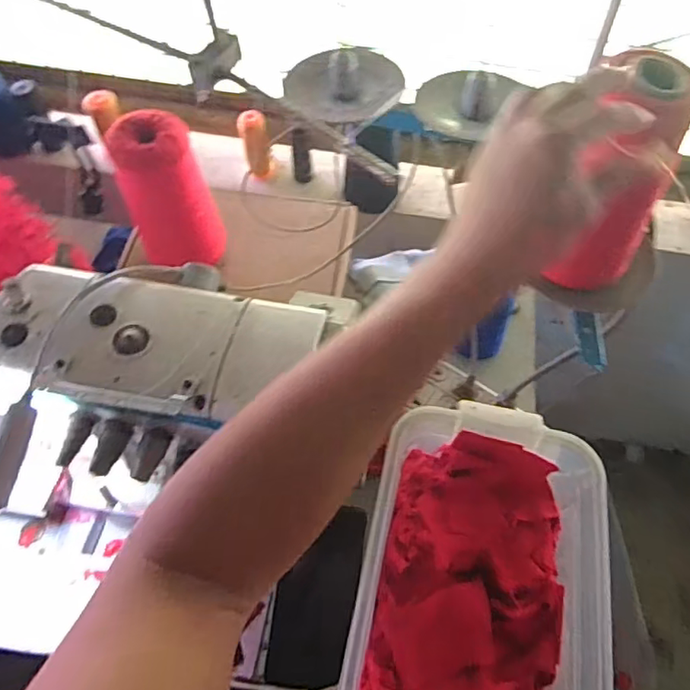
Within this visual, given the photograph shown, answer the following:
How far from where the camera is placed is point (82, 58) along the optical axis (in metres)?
1.03

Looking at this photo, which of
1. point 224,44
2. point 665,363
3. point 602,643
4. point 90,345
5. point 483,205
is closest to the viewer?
point 483,205

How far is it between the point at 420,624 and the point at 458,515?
0.319 feet

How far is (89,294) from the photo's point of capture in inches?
19.65

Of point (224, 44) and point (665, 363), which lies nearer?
point (224, 44)

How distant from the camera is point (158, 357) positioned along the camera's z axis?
466 millimetres

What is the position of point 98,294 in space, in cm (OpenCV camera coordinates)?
(-21.0, -4.5, 50.0)

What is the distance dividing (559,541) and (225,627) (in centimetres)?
37.8

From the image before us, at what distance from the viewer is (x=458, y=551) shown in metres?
0.51

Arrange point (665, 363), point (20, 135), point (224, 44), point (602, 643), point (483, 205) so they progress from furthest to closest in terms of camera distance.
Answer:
point (665, 363) → point (20, 135) → point (602, 643) → point (224, 44) → point (483, 205)

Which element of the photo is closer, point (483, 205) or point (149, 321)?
point (483, 205)

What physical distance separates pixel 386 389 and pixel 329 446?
0.04 meters

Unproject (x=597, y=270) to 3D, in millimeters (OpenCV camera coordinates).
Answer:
(202, -60, 421)

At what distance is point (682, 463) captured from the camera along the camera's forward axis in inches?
56.40

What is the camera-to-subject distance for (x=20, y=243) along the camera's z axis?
758 millimetres

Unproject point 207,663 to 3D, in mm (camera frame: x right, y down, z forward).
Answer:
(-55, 130, 242)

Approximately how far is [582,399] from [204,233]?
121.4 centimetres

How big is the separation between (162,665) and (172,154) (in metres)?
0.46

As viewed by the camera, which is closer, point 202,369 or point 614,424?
point 202,369

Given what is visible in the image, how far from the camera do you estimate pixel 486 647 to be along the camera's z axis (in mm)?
473

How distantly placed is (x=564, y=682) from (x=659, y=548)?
3.893 ft

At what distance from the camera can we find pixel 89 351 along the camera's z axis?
18.74 inches

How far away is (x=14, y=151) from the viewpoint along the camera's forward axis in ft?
3.32
